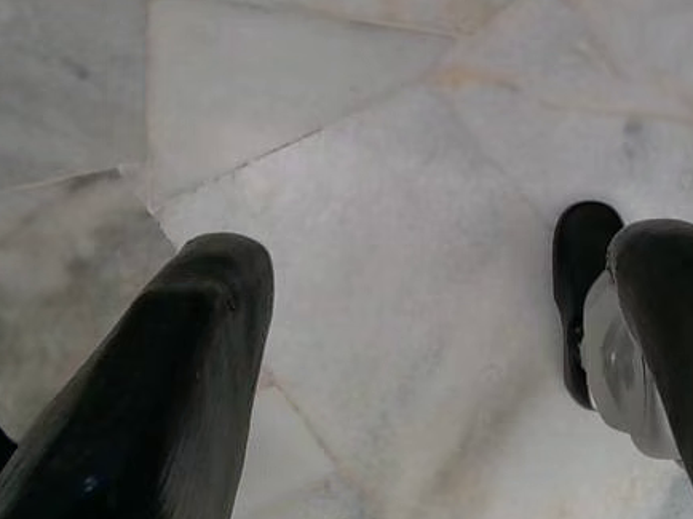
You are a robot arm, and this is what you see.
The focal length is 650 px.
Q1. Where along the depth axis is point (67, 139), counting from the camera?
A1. ~74.3cm.

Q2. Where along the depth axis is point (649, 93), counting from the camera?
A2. ~58.7cm.

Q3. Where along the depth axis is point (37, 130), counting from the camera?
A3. ~75.4cm.

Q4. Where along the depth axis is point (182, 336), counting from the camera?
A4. ~7.0cm.

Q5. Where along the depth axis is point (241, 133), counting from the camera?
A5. ~68.6cm.

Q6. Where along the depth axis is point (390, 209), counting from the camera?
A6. ~65.4cm.

